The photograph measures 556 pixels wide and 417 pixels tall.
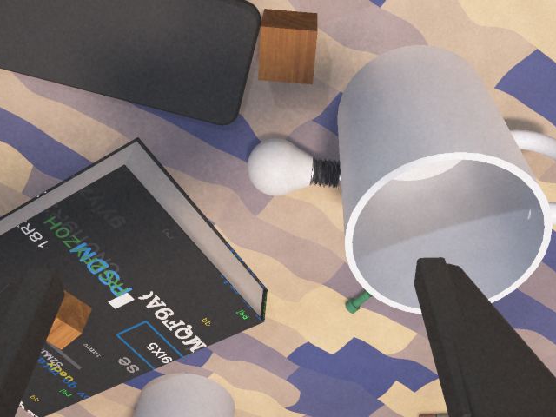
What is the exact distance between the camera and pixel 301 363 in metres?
0.47

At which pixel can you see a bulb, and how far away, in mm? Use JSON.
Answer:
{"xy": [288, 168], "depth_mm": 337}

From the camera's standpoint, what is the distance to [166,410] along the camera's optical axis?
454 mm

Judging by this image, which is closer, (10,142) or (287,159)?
(287,159)

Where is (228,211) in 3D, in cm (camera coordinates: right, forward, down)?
(-3.1, 39.1, 0.2)

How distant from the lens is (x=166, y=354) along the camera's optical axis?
422 mm

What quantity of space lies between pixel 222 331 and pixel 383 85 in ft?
0.65

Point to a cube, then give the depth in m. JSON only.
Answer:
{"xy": [287, 46], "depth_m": 0.300}

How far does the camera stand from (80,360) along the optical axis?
430 mm

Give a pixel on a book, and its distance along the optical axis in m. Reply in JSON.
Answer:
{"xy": [113, 267], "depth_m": 0.380}

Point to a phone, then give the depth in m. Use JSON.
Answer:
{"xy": [125, 49], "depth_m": 0.325}

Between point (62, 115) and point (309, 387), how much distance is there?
0.896 ft

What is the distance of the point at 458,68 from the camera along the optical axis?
305mm

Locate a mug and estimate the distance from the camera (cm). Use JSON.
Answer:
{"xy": [446, 197], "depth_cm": 34.2}

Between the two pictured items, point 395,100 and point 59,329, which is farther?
point 59,329

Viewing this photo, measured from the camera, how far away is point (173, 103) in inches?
13.45

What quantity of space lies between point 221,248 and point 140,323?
0.07 meters

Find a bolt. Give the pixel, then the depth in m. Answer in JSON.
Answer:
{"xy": [357, 301], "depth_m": 0.421}

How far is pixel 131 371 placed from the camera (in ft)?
1.42

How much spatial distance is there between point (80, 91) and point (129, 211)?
2.81 inches

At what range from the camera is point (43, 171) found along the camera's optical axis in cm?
38.1

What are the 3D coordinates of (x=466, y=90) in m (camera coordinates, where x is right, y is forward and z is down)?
(0.086, 0.281, -0.054)

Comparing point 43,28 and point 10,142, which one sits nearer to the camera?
point 43,28
